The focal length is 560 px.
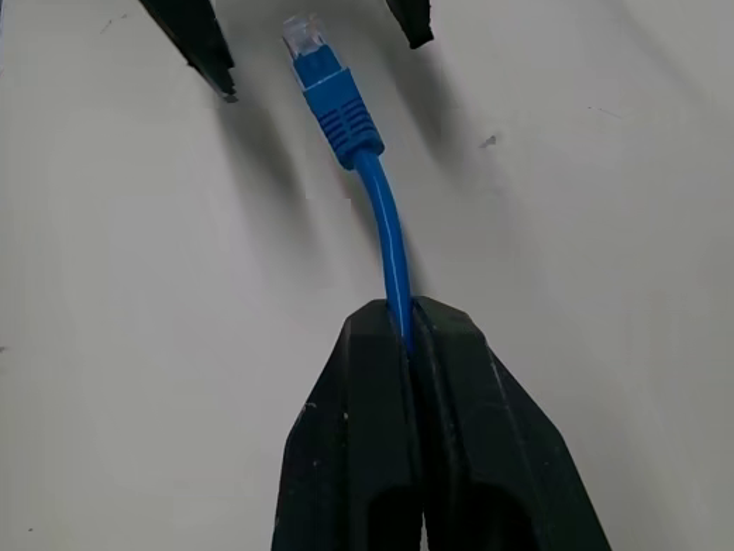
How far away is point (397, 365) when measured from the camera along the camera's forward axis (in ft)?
0.24

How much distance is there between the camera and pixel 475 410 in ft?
0.22

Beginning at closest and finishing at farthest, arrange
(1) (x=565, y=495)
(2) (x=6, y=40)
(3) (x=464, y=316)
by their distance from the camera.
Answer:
1. (1) (x=565, y=495)
2. (3) (x=464, y=316)
3. (2) (x=6, y=40)

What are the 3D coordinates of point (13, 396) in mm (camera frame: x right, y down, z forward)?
(-94, 32, 143)

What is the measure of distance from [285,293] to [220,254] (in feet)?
0.08

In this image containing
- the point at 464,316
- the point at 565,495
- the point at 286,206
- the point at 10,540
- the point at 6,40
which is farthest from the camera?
the point at 6,40

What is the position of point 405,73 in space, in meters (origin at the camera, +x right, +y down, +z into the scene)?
(0.013, -0.068, 0.186)

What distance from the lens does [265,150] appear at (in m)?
0.17

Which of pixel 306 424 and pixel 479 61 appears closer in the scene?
pixel 306 424

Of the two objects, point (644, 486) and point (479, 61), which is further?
point (479, 61)

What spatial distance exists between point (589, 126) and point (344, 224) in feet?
0.28

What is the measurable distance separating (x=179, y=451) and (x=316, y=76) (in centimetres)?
9.5

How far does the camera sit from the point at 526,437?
0.216 ft

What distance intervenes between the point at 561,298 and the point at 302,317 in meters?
0.07

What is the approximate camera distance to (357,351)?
0.247 ft

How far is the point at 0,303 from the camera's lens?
0.506 ft

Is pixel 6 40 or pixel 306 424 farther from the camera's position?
pixel 6 40

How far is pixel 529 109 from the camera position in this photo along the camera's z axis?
180mm

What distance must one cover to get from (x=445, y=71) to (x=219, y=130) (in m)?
0.08

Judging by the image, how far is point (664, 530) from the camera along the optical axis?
127 millimetres

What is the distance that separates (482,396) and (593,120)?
13.9cm

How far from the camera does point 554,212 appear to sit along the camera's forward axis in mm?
163

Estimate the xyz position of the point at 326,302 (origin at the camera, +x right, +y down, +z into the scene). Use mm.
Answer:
(-11, 7, 151)
